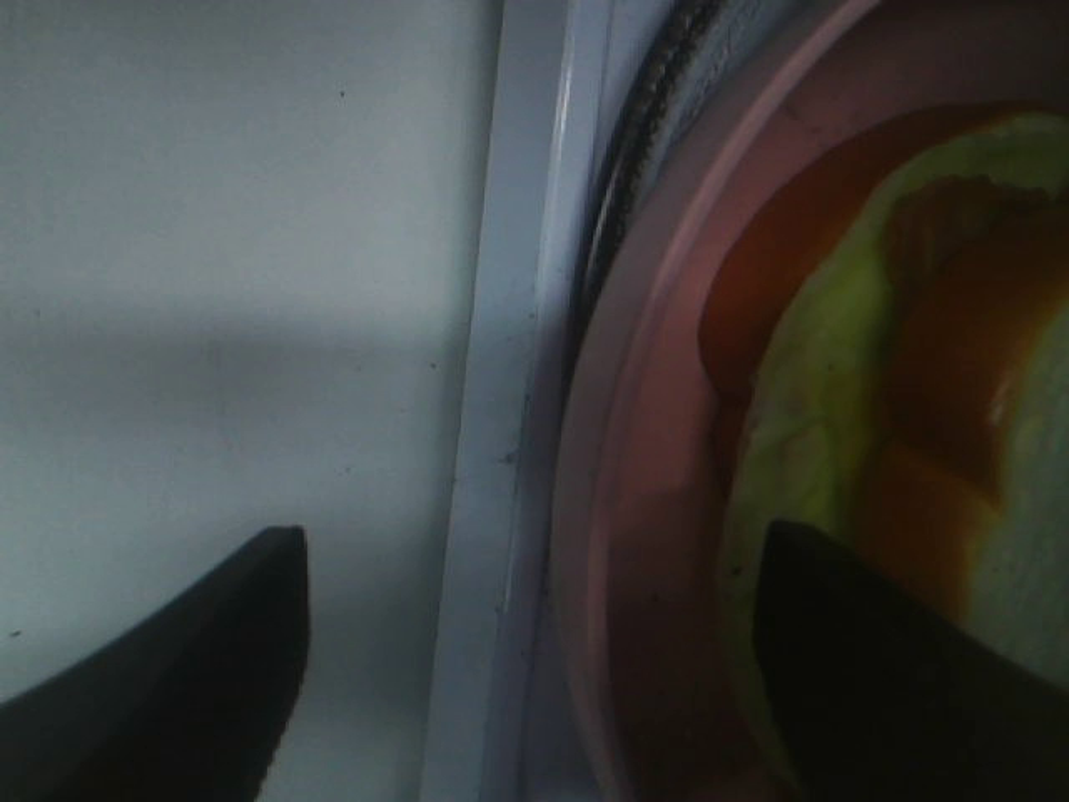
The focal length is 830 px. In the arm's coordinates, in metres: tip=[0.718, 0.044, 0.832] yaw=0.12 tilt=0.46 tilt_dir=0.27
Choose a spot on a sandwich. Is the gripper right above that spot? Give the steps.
Sandwich: at (869, 370)
Spot straight below the gripper: (368, 407)
Error right in the picture ≈ 0.068 m
Error up in the picture ≈ 0.022 m
Picture right, in the arm's axes = (cos(yaw), sin(yaw)) = (cos(0.12), sin(0.12)) = (0.993, 0.120)
Picture up, in the arm's axes = (-sin(yaw), cos(yaw)) = (-0.120, 0.993)
Move = error right × picture right + error up × picture up = 0.068 × (0.993, 0.120) + 0.022 × (-0.120, 0.993) = (0.065, 0.030) m
New position = tip + move = (0.718, 0.044) + (0.065, 0.030) = (0.783, 0.074) m
Distance to move = √(0.065² + 0.030²) = 0.072 m
Lined up (within 0.02 m)? 0.072 ≥ 0.02, so no
